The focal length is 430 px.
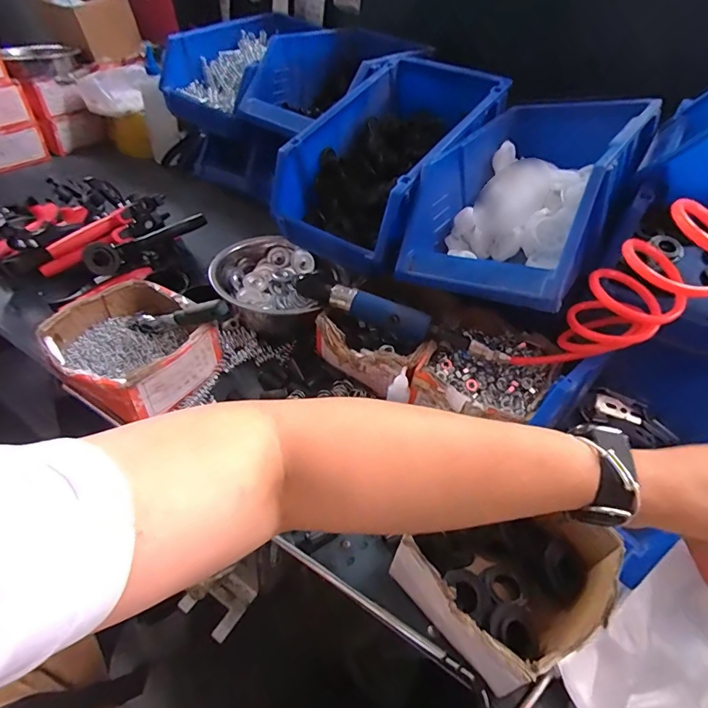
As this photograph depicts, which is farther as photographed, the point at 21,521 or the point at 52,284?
the point at 52,284

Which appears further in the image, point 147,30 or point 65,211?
point 147,30

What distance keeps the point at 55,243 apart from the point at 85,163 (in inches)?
20.84

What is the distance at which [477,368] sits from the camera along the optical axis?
52.7 cm

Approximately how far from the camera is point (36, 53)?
41.41 inches

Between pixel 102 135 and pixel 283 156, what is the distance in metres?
0.741

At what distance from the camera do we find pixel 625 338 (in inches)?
17.13

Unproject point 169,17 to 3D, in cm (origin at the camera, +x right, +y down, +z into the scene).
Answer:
(-45.3, -82.8, 106.7)

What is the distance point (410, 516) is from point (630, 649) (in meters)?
0.239

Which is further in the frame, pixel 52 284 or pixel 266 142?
pixel 266 142

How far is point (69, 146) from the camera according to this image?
1052 millimetres

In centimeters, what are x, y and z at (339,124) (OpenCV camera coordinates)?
(-2.1, -34.9, 66.0)

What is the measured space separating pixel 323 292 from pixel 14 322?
0.437 meters

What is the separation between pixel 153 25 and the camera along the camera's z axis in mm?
1113

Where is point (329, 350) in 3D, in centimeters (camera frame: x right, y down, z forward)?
(-3.0, -0.4, 53.6)

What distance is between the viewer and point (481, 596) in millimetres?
356

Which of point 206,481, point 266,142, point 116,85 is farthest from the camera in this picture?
point 116,85

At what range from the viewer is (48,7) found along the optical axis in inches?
41.02

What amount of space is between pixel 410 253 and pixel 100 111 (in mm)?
964

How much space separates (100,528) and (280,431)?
0.100 m

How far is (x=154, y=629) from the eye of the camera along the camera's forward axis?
0.762 m

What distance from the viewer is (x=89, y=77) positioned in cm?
99.0

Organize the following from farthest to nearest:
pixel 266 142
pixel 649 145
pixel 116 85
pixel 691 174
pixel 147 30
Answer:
pixel 147 30
pixel 116 85
pixel 266 142
pixel 649 145
pixel 691 174
